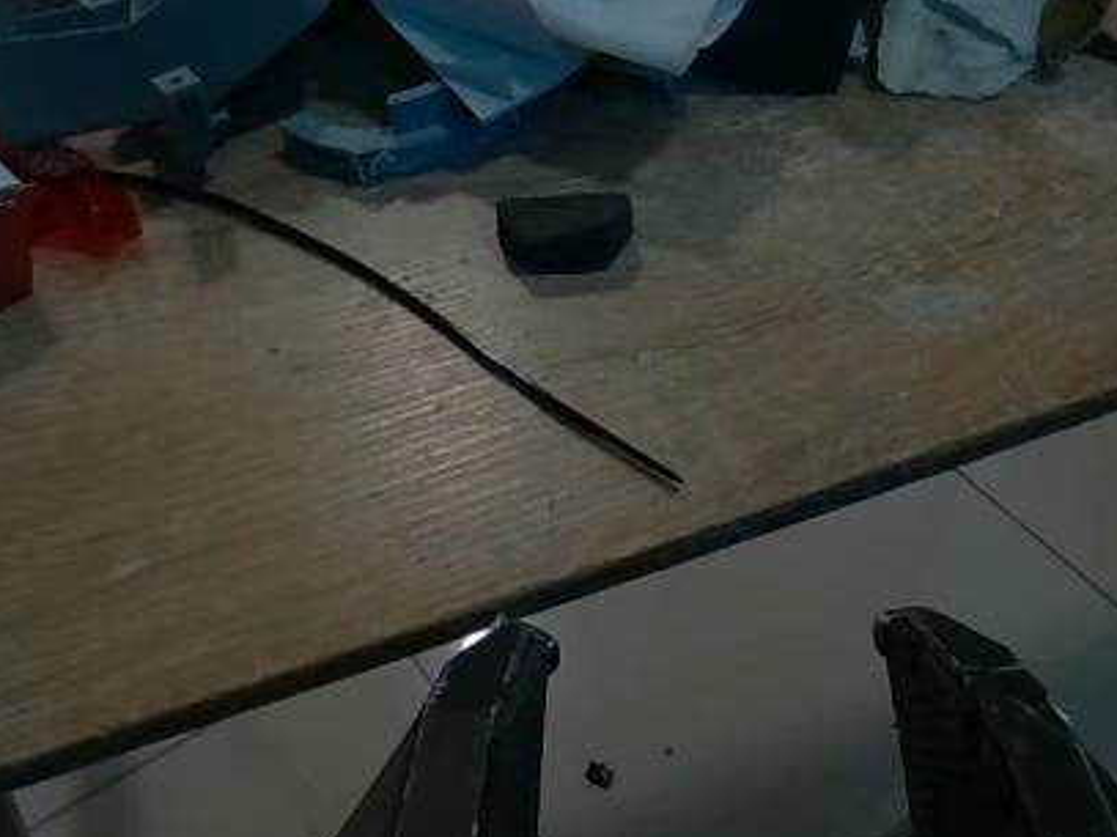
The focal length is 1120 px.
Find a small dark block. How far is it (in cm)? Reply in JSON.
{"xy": [553, 234], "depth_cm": 27.5}
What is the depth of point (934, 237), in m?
0.29
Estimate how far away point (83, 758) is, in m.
0.20
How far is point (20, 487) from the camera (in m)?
0.24
